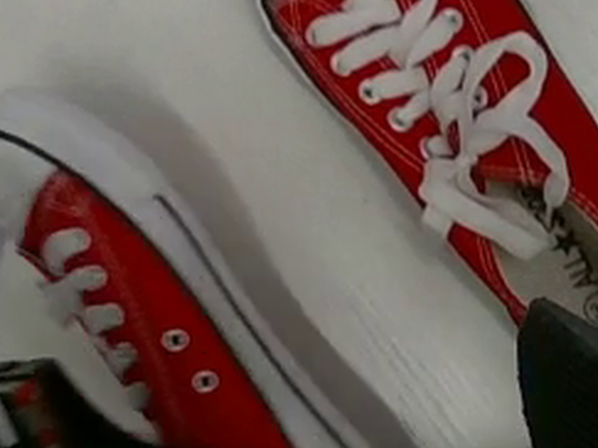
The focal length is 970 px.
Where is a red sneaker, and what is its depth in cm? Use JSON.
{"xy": [385, 1], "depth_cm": 36.8}
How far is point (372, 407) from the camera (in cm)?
40.9
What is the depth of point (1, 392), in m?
0.291
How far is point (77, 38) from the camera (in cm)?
45.5
